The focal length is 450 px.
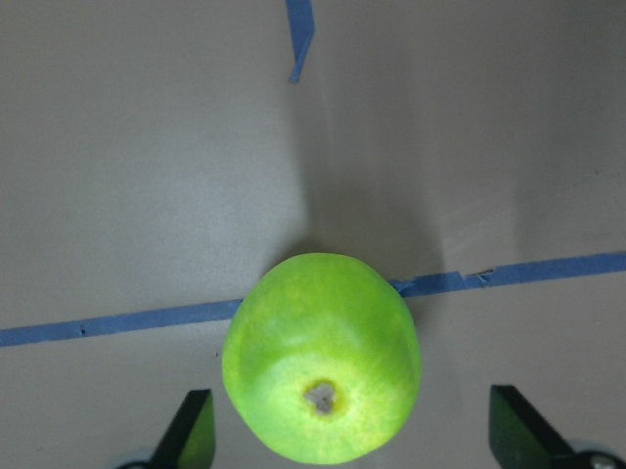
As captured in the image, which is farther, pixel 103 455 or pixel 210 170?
pixel 103 455

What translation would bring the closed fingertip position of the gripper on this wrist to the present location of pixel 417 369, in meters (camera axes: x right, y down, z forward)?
(0.026, -0.008, 0.007)

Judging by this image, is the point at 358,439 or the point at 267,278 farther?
the point at 267,278

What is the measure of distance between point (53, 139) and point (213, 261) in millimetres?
89

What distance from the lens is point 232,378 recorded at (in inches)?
6.51

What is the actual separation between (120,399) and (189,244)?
0.332ft

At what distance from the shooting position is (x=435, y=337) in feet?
0.71

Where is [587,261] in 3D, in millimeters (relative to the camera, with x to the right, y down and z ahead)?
(120, 11, 200)

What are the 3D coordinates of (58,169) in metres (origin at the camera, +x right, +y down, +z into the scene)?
(-0.117, -0.030, 0.207)

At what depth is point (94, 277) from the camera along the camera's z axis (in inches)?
8.78

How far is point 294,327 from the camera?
15.5cm

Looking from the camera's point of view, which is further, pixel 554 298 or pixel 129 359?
pixel 129 359

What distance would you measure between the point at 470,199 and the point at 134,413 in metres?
0.21

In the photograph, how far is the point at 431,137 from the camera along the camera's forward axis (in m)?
0.19

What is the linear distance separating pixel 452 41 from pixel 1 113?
19.5cm

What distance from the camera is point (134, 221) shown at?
21.2 cm

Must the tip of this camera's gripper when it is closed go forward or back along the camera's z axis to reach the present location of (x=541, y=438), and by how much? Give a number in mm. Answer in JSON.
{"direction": "back", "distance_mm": 48}

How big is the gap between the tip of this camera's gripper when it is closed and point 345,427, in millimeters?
9

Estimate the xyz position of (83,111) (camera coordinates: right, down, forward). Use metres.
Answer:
(-0.100, -0.054, 0.198)

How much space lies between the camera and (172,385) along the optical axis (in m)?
0.24

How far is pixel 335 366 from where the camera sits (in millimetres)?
151

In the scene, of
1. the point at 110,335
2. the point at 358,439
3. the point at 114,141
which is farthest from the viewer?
the point at 110,335

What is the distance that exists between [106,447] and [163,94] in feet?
0.65

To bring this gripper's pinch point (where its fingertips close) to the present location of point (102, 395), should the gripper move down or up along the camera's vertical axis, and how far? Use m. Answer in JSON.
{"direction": "down", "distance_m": 0.029}

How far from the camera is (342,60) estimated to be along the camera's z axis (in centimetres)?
18.1

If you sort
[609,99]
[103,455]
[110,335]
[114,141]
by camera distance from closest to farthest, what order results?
[609,99] < [114,141] < [110,335] < [103,455]

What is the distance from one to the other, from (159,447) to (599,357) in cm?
20.1
